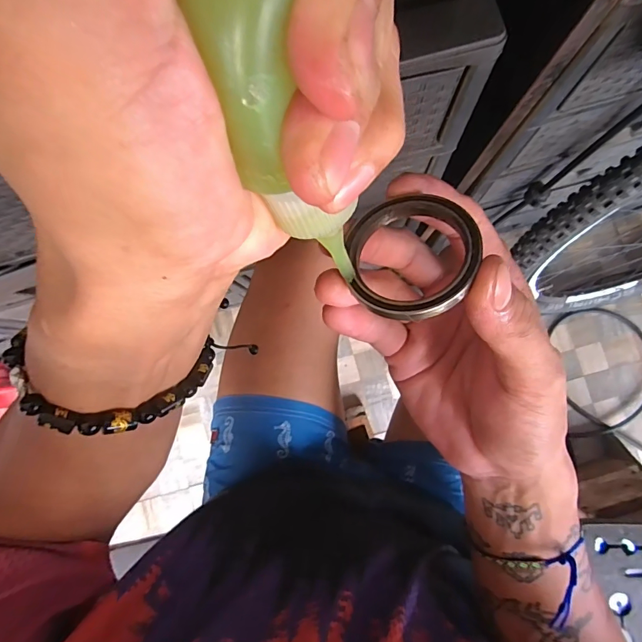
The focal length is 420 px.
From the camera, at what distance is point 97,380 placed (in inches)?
5.72

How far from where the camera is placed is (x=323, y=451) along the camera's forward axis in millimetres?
526

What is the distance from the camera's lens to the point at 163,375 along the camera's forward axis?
0.572ft

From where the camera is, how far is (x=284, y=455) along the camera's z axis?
0.490 m

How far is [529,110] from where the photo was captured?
1.412 ft

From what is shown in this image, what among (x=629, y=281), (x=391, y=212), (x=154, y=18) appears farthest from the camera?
(x=629, y=281)

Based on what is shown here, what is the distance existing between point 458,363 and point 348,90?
170 millimetres

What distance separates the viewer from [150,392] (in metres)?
0.176

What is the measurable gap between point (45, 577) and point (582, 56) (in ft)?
1.738

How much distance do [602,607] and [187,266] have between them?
0.340m

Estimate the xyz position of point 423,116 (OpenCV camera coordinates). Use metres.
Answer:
(0.096, -0.192, 0.385)

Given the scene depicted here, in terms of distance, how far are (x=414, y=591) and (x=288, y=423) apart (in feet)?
0.779

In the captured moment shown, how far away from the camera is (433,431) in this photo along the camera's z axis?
0.717 ft

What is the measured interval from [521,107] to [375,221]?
36.7 centimetres

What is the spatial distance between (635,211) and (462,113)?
85.2cm

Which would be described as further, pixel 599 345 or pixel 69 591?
pixel 599 345

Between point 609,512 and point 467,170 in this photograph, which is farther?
point 609,512

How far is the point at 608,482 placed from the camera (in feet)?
2.619

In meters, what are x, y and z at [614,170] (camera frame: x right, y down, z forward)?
(0.363, -0.185, 0.492)

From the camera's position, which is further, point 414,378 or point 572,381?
point 572,381

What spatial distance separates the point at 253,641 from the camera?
246mm

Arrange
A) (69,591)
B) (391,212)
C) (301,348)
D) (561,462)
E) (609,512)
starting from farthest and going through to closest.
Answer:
(609,512), (301,348), (69,591), (561,462), (391,212)

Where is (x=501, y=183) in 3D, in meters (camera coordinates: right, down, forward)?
(0.288, -0.219, 0.648)
